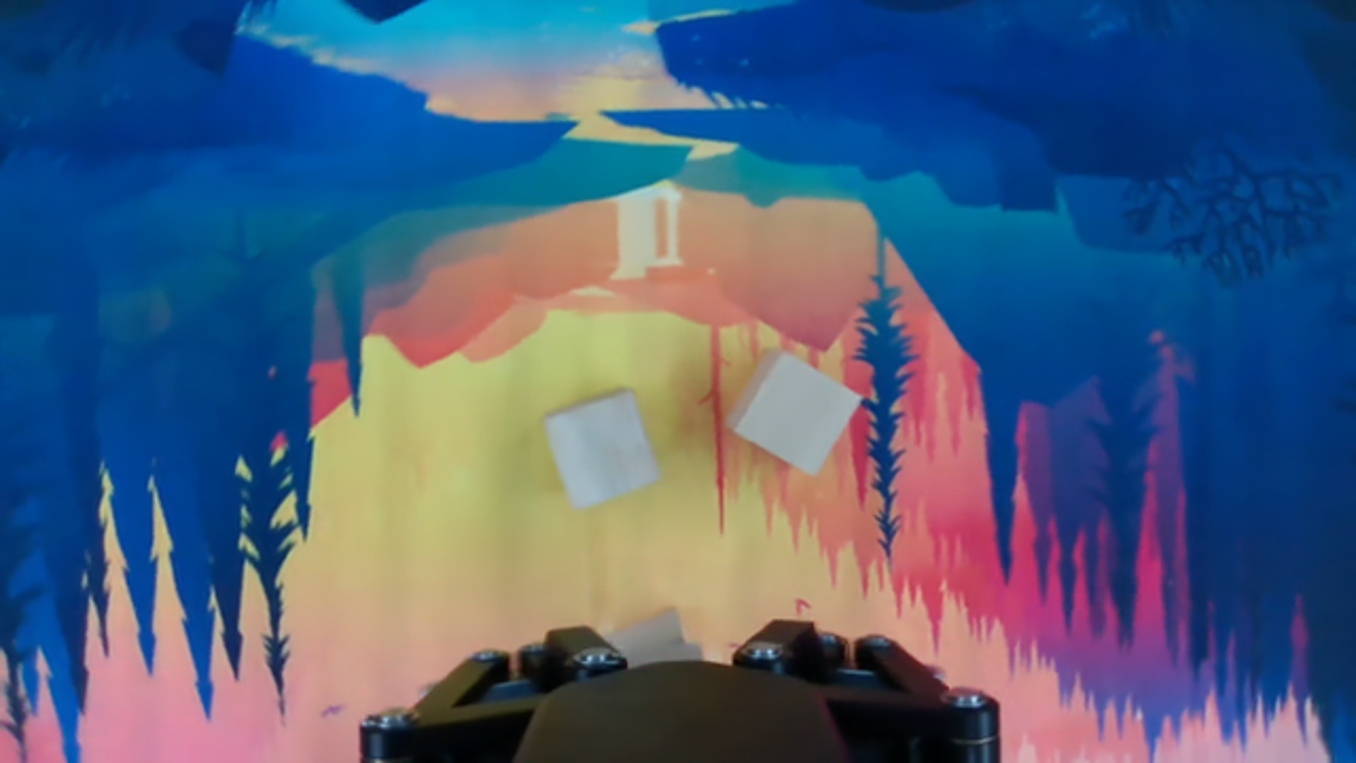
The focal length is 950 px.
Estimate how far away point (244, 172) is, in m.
0.31
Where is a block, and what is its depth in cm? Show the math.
Position in the image: (793, 412)
Endpoints: (748, 385), (838, 437)
Size in the image = sqrt((838 - 748)^2 + (437 - 385)^2) = 104 px
Actual size: about 3.3 cm
Distance from the camera = focal length * actual size / size in the image = 950 * 3.3 / 104 = 30.1 cm
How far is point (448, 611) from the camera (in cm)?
32.5
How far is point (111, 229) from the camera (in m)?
0.31
